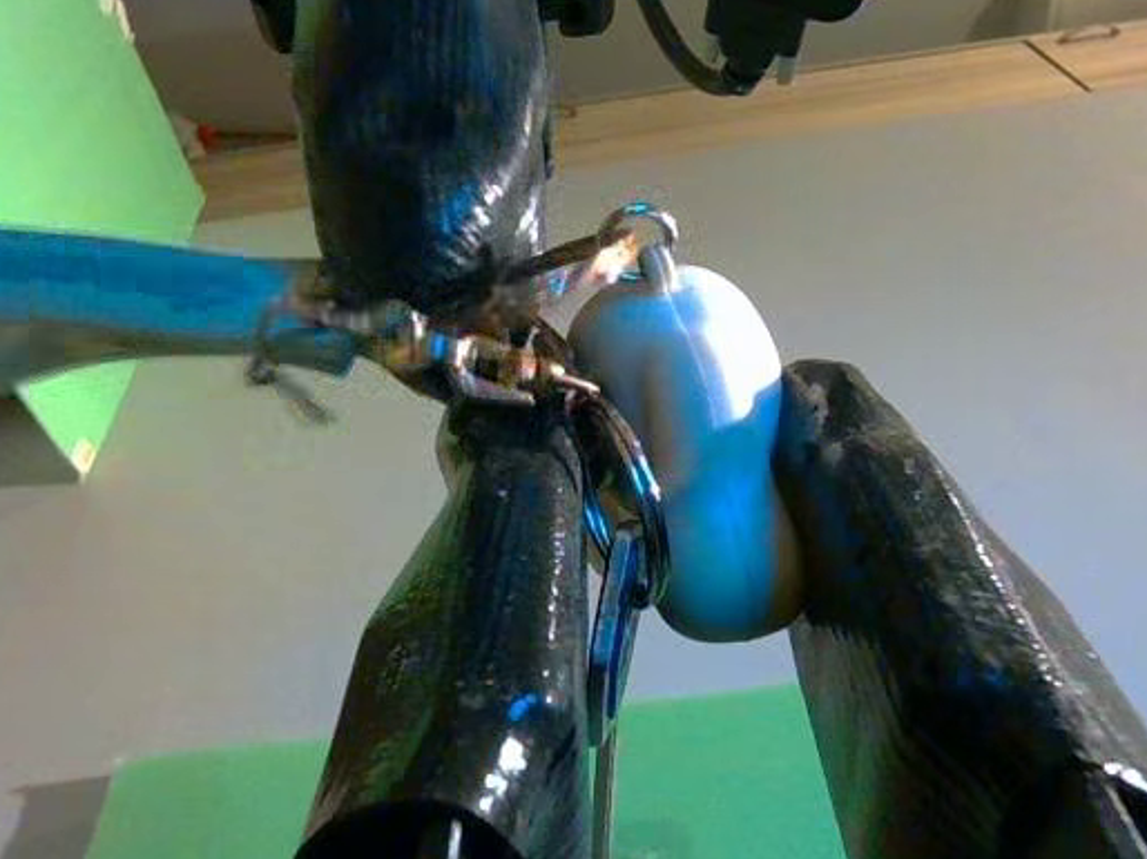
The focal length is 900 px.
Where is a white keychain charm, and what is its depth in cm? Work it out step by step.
Location: (677, 346)
Edge pixels: (642, 253), (769, 630)
Size in pixels = √((769 - 642)² + (630 - 253)²) = 398 px
True size ≈ 3.8 cm
Distance = focal length · true size / size in pixels = 900 · 3.8 / 398 = 8.6 cm
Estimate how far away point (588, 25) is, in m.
0.148
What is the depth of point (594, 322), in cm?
9.2
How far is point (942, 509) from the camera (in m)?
0.070
